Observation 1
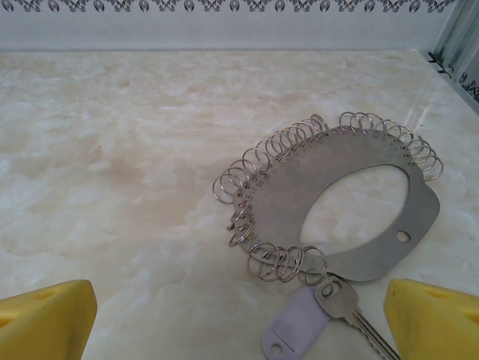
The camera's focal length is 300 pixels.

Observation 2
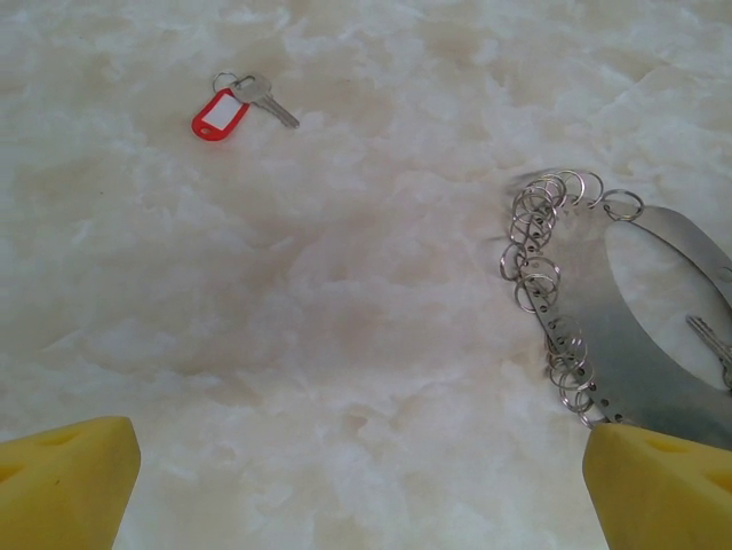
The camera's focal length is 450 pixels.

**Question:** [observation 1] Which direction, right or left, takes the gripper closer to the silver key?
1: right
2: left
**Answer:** 1

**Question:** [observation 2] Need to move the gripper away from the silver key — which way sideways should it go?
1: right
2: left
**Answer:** 1

